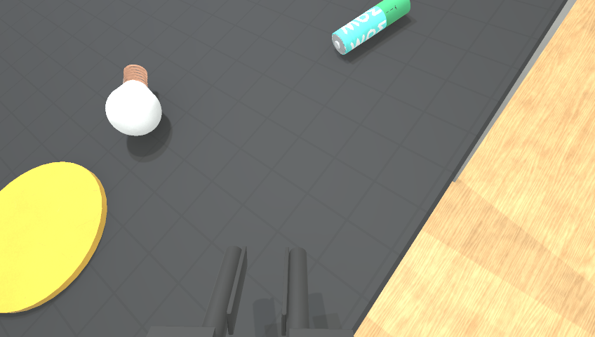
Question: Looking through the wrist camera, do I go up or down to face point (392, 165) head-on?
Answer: up

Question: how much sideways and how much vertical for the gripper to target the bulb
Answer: left 7.8 cm, up 4.2 cm

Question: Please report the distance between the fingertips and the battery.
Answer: 14.6 cm

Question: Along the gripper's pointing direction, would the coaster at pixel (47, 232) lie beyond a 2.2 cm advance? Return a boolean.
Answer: true

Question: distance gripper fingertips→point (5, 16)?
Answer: 35.0 cm

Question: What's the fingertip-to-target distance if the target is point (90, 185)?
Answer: 12.6 cm

